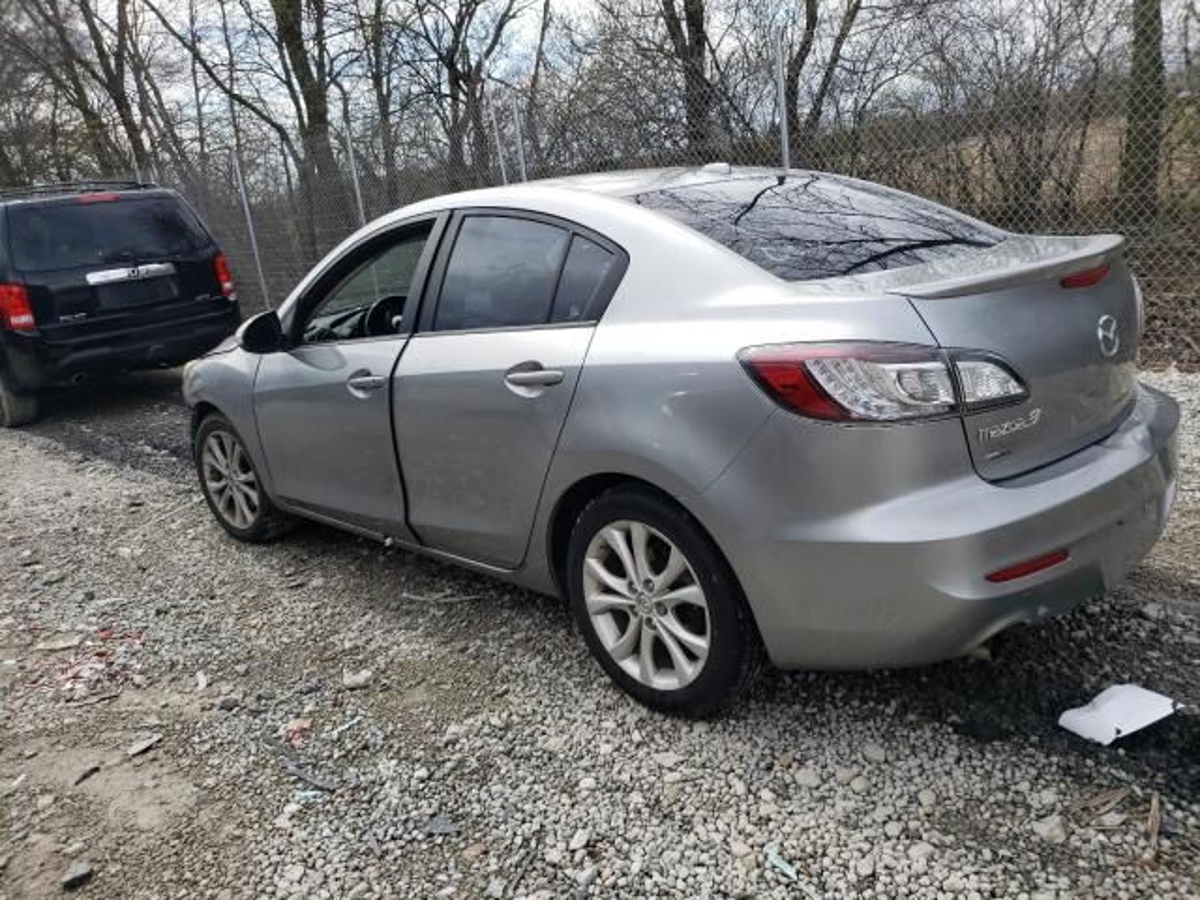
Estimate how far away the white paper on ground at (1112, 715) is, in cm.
252.1
